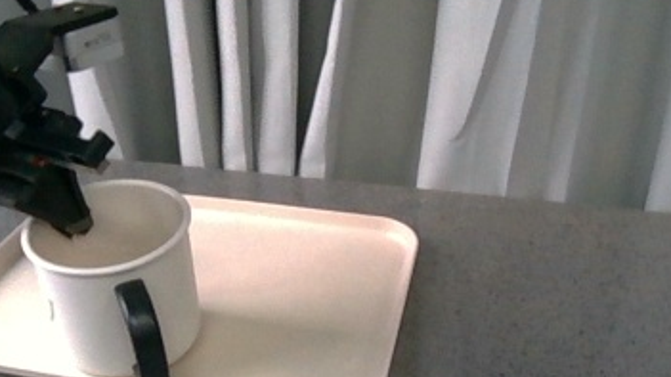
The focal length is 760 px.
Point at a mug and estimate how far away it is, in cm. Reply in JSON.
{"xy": [119, 289], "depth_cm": 40.8}
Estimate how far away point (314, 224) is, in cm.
61.2
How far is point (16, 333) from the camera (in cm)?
49.9
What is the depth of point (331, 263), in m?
0.567
